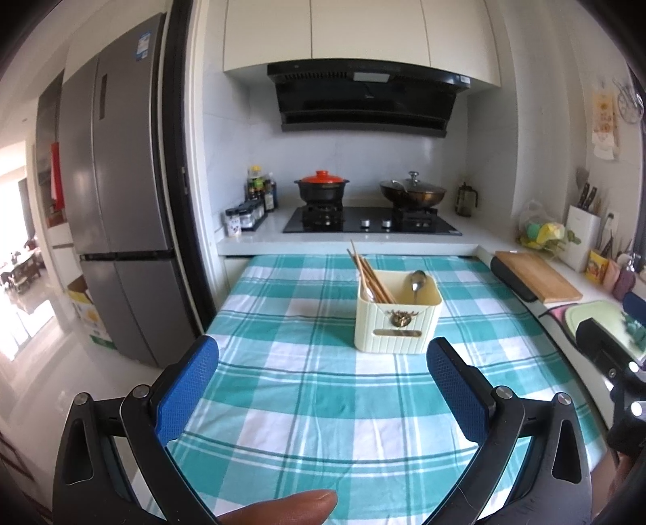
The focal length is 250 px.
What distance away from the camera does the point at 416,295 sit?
0.518 m

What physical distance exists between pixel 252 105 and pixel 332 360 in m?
1.360

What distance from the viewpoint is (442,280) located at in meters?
0.728

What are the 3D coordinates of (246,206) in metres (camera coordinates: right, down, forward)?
(-0.313, -0.256, 1.003)

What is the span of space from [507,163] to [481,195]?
28.3 centimetres

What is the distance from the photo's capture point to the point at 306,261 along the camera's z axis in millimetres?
865

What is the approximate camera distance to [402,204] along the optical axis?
3.401 ft

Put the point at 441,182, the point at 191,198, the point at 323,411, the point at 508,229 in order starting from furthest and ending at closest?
the point at 441,182, the point at 508,229, the point at 191,198, the point at 323,411

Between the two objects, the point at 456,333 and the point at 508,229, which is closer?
the point at 456,333

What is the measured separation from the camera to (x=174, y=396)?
0.071m

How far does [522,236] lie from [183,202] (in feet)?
4.546

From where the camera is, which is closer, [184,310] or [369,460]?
[369,460]

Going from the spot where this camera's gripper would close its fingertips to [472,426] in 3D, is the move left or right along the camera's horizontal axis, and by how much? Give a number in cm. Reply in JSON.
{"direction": "right", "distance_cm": 5.5}

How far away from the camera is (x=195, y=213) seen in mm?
783

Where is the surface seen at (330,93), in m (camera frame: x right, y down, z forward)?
(0.047, -0.823, 0.973)

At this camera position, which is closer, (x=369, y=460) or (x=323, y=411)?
(x=369, y=460)

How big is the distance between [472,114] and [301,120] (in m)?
0.975

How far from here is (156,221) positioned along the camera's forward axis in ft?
2.664

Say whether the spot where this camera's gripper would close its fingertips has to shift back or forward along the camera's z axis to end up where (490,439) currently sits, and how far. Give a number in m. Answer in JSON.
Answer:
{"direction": "back", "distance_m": 0.083}

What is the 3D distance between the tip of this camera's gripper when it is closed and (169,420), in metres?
0.087

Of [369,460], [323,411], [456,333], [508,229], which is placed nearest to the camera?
[369,460]

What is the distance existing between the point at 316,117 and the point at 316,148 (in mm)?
199

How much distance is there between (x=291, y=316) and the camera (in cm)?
59.9

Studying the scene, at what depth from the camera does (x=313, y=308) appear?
2.058 ft

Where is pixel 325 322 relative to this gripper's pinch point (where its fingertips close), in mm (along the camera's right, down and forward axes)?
(10, 95, 448)

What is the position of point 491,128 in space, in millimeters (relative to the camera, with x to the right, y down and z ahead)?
(860, -703, 894)

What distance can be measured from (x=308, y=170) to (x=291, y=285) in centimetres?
83.7
